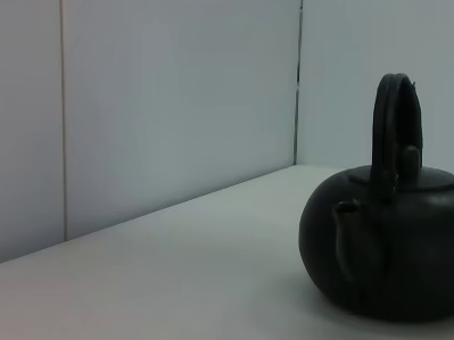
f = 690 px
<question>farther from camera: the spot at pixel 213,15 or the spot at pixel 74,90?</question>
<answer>the spot at pixel 213,15</answer>
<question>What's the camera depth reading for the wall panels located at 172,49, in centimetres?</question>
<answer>Estimated at 69.1 cm.</answer>
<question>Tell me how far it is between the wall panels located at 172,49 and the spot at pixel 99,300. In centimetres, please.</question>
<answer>It's about 30.0 cm.</answer>
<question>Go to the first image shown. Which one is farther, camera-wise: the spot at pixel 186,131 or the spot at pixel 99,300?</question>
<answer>My answer is the spot at pixel 186,131.</answer>
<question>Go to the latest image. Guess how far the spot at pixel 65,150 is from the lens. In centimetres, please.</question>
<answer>I'd say 59.6 cm.</answer>
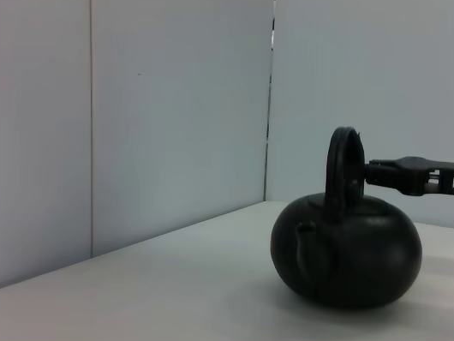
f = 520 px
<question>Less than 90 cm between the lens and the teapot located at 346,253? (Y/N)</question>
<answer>Y</answer>
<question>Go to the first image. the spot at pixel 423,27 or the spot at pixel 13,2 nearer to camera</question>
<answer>The spot at pixel 13,2 is closest.</answer>
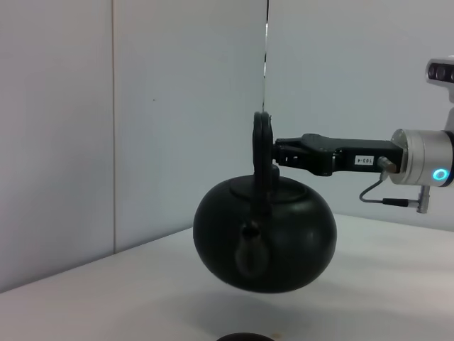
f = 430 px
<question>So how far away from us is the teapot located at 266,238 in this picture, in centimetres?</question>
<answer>Depth: 34.0 cm.</answer>
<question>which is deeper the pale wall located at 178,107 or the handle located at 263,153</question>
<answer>Looks like the pale wall.</answer>
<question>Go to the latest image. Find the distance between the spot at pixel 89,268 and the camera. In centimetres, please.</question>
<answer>Around 54.1 cm.</answer>
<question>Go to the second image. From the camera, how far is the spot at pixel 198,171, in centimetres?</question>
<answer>The camera is 76.1 cm from the spot at pixel 198,171.</answer>
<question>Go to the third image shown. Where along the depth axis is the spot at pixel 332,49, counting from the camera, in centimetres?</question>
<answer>Depth: 82.6 cm.</answer>
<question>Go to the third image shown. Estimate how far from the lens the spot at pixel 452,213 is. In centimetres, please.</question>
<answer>About 75.3 cm.</answer>
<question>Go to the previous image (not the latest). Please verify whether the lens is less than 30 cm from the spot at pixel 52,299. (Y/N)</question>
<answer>N</answer>
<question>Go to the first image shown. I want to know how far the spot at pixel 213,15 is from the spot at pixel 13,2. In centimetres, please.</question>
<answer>Looks like 25.9 cm.</answer>
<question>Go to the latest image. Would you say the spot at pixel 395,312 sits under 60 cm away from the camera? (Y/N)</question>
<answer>Y</answer>
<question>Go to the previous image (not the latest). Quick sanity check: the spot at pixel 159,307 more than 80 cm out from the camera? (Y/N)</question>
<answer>N</answer>
